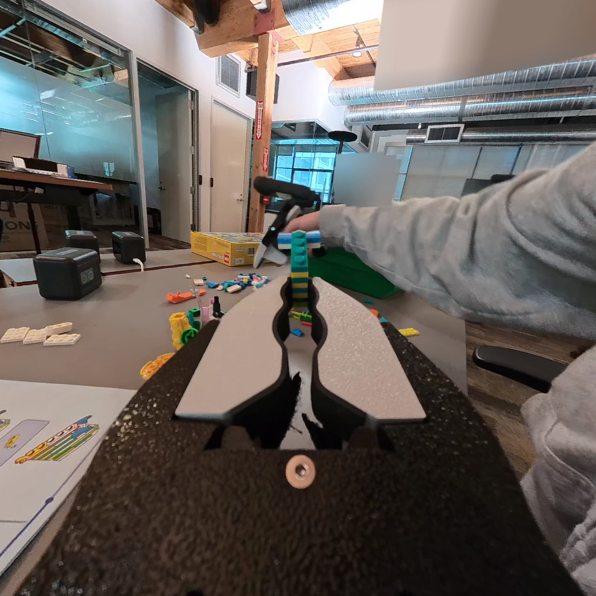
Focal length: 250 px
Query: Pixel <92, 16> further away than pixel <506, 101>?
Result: nope
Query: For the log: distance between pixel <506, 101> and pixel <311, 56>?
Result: 3.04m
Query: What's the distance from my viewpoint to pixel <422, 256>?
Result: 0.34m
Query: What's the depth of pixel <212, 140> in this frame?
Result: 4.32m
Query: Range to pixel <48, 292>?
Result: 0.34m
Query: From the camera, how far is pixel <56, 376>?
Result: 0.21m
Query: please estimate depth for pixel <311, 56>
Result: 3.90m
